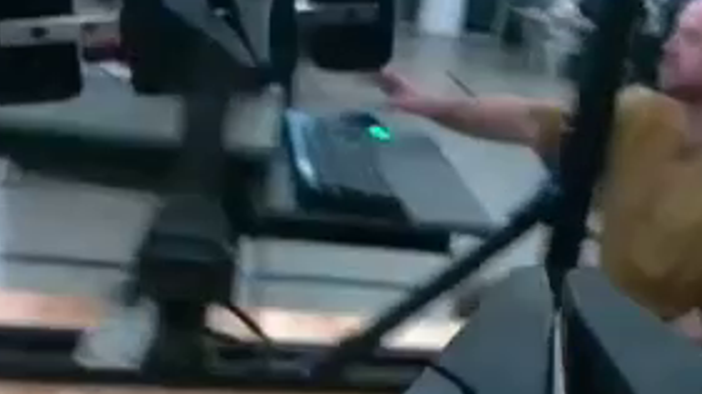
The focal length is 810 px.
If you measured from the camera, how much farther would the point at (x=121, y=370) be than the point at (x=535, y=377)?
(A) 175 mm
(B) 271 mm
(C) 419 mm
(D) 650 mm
(D) 650 mm
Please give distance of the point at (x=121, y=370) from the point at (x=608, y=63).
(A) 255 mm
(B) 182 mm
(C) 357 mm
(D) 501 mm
(D) 501 mm
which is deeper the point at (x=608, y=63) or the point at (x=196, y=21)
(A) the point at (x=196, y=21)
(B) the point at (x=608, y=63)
(B) the point at (x=608, y=63)
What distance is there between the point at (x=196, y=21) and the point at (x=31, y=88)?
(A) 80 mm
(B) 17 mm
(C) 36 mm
(A) 80 mm
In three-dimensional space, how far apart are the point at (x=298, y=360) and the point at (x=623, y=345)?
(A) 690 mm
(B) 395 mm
(A) 690 mm
